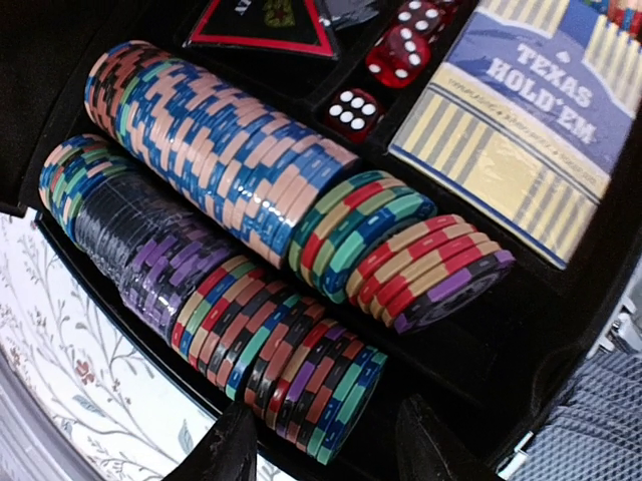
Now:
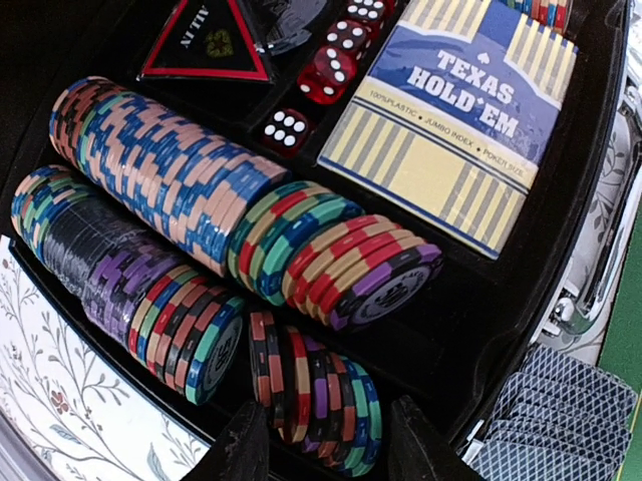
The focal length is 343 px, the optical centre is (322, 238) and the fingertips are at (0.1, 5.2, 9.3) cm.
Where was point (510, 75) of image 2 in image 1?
[588, 78]
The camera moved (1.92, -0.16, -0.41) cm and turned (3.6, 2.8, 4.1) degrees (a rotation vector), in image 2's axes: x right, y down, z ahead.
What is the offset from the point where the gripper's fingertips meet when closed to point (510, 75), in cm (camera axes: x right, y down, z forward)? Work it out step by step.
Match in image 1: (588, 78)
Lens distortion: too large to triangulate
Estimated depth ~ 9.6 cm
Right of the camera ~ 6.4 cm
Down from the camera ~ -5.6 cm
From the fingertips = (right, down, depth) - fingertips = (6.4, -5.6, 9.6) - (0.1, 5.2, 9.3) = (6.3, -10.8, 0.3) cm
Is that point where the fingertips would close? no
